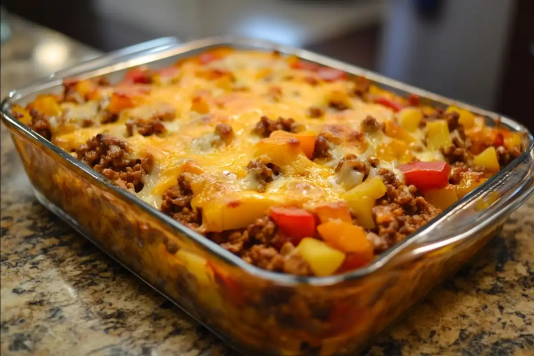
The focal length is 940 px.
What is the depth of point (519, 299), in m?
0.406
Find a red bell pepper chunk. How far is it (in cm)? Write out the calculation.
Location: (426, 174)
Edge pixels: (398, 170), (448, 175)
Apparent size = sqrt((448 - 398)^2 + (175 - 170)^2) = 50 px
True size: about 2.2 cm
Distance = focal length * true size / apparent size = 940 * 2.2 / 50 = 41.4 cm
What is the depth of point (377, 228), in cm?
38.3
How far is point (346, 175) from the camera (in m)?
0.400
